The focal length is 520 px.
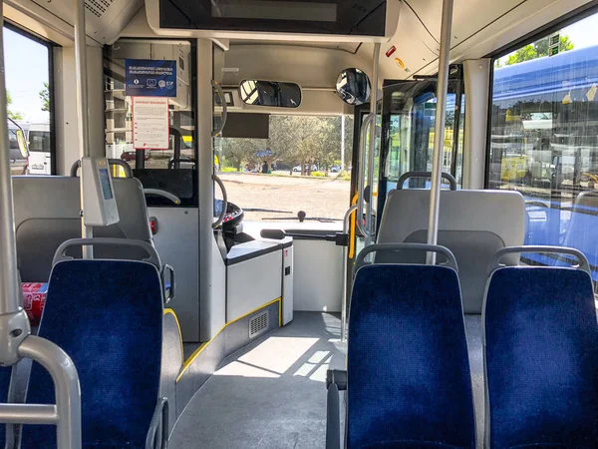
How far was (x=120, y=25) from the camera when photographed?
11.3 ft

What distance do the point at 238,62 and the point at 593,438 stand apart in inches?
168

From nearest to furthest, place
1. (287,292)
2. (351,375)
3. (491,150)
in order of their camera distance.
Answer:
(351,375), (491,150), (287,292)

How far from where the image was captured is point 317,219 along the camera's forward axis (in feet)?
19.7

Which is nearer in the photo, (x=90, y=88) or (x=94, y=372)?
(x=94, y=372)

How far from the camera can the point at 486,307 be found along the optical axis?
196 cm

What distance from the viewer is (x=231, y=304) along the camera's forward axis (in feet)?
13.8

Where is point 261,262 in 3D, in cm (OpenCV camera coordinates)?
(-34, 34, 465)

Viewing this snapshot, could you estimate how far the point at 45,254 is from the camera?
122 inches

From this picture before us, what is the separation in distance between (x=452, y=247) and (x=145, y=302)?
1643 millimetres

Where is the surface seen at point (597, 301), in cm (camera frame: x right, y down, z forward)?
(141, 36, 244)

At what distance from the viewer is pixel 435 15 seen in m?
3.17

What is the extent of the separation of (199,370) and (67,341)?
1736mm

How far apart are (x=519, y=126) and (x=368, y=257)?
1522 millimetres

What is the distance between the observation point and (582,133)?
250 cm

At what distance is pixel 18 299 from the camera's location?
0.92 metres

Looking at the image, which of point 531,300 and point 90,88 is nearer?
point 531,300

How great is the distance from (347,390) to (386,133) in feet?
10.1

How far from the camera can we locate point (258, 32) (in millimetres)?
2930

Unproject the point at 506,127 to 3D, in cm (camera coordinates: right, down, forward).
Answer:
(135, -63, 337)

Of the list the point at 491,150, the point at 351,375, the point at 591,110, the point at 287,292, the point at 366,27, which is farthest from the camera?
the point at 287,292

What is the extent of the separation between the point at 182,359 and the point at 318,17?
7.23 ft
